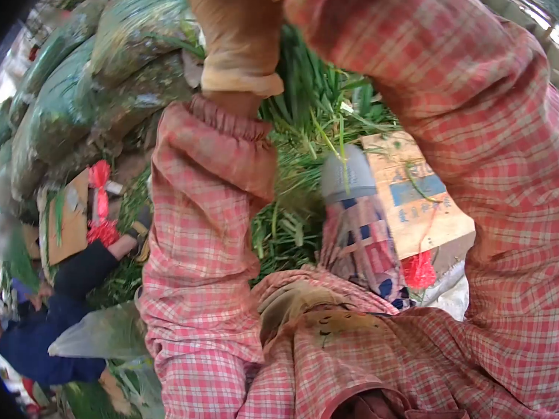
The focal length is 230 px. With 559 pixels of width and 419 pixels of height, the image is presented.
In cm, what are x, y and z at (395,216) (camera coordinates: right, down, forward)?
(27.7, 1.7, 49.3)

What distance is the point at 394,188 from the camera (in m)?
0.508

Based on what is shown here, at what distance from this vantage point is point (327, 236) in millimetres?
443

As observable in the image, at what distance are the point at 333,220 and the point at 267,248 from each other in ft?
0.746

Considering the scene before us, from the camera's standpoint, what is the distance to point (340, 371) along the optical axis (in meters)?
0.139

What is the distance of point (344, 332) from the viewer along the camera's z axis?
0.213 metres

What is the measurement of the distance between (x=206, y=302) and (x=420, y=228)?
0.517 m

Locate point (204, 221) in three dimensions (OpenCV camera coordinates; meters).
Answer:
(-0.051, 0.008, 0.149)

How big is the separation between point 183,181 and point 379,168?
0.502 m

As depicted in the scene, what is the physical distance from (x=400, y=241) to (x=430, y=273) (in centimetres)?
18.2

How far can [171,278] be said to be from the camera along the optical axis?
0.516ft

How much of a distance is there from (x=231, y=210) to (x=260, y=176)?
0.098ft

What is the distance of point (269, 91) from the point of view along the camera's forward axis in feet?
0.381

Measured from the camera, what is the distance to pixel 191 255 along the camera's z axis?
0.499 feet

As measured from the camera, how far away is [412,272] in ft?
1.759

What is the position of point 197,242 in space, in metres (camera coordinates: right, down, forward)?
(-0.058, 0.023, 0.151)

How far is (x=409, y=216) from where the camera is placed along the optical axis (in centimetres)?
48.9
